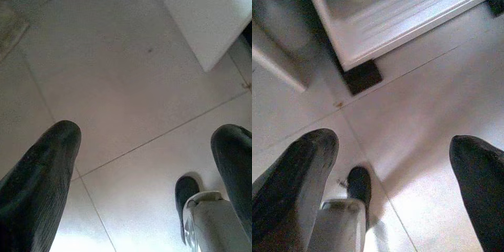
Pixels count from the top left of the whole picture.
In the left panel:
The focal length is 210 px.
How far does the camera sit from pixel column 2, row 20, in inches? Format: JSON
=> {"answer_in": 30.9}
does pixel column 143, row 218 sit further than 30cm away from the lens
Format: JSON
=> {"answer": true}
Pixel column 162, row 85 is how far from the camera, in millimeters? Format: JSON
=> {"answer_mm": 640}
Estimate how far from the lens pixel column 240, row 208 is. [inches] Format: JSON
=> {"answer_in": 3.1}
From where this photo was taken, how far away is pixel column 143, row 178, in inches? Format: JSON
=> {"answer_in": 25.1}
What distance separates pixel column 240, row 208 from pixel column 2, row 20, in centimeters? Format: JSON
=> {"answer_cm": 95.2}
